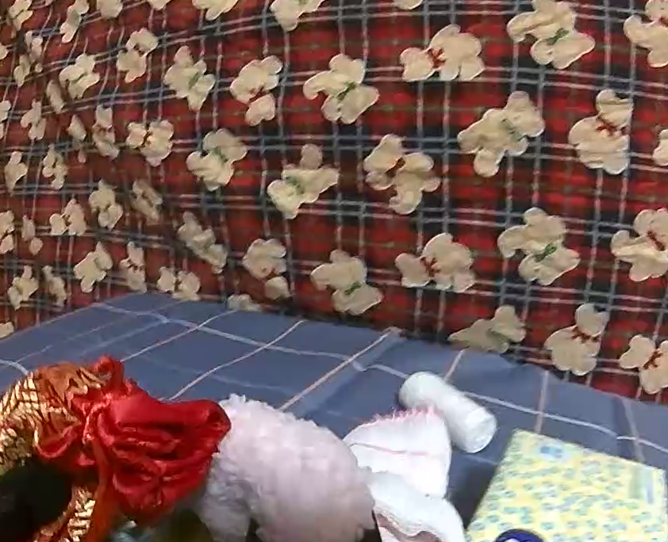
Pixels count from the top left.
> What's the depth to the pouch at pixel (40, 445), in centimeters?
Roughly 11.2 centimeters.
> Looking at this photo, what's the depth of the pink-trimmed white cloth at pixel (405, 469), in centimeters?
Maybe 16.5 centimeters.
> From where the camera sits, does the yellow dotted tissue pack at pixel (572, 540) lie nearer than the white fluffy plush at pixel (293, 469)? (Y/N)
N
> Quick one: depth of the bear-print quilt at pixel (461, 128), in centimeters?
Roughly 43.0 centimeters from the viewpoint.
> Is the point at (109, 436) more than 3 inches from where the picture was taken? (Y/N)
Y
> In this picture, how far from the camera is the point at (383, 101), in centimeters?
It's 45.0 centimeters away.
